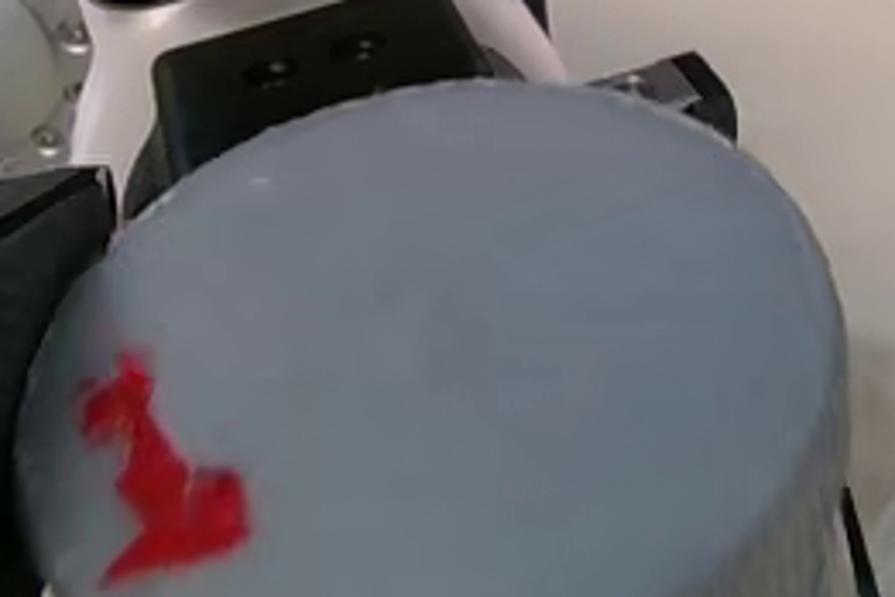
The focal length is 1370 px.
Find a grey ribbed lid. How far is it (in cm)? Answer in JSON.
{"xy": [505, 341], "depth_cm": 7.8}
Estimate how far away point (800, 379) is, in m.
0.073
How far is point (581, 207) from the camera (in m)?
0.086
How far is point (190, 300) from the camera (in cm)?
8.5
